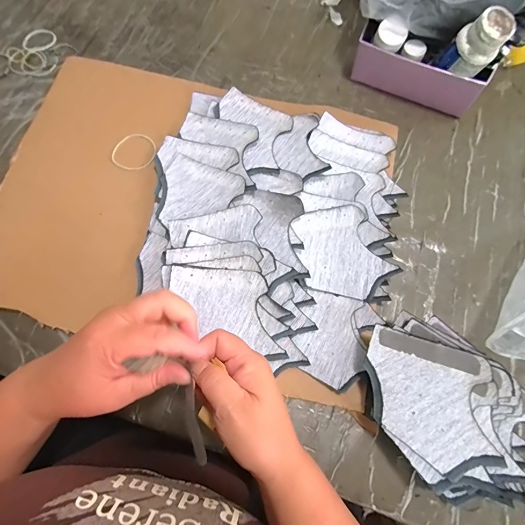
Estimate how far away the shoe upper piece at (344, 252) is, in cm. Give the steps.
Endpoints: (308, 212), (365, 300)
Real size ≈ 11.8 cm
Size in the image = √((365 - 308)² + (300 - 212)²) = 105 px
Focal length ≈ 330 px
Distance from the camera = focal length · real size / size in the image = 330 · 11.8 / 105 = 37.1 cm
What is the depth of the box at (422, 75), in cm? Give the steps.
Endpoints: (358, 42), (487, 86)
Real size ≈ 18.2 cm
Size in the image = √((487 - 358)² + (86 - 42)²) = 136 px
Distance from the camera = focal length · real size / size in the image = 330 · 18.2 / 136 = 44.2 cm
